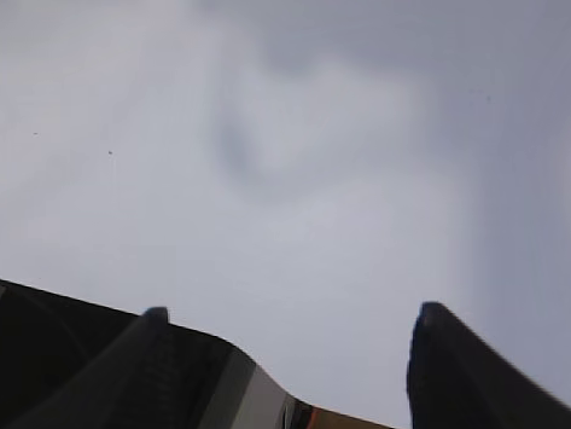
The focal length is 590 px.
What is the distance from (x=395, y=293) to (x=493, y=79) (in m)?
0.11

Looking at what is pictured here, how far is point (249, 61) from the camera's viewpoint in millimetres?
269

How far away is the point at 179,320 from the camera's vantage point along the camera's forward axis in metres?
0.31

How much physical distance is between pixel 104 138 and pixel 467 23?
176 millimetres

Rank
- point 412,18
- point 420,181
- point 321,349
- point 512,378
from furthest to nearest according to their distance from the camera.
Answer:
1. point 321,349
2. point 420,181
3. point 412,18
4. point 512,378

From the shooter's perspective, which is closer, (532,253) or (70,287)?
(532,253)

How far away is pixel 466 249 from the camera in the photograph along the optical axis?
28.2 cm

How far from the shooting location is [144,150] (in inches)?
11.30

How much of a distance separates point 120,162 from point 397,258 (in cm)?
14.3

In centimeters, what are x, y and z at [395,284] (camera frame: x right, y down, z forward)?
(5.4, 3.4, 29.2)

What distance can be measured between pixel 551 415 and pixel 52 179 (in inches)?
10.59

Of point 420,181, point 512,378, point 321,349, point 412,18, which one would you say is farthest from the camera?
point 321,349

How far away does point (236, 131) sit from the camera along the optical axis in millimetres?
279

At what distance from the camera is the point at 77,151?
291 millimetres

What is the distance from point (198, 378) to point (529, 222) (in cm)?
48.0

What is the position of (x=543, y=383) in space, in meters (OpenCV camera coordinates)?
(0.129, 0.084, 0.298)

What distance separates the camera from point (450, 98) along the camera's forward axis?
10.36 inches

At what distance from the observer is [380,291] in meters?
0.29

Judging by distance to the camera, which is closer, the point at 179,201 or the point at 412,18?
the point at 412,18

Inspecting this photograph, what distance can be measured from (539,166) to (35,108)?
0.24 meters

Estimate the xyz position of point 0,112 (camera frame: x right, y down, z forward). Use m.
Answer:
(-0.138, -0.049, 0.290)

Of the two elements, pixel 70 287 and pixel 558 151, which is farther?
pixel 70 287

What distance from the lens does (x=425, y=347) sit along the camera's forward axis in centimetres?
10.7
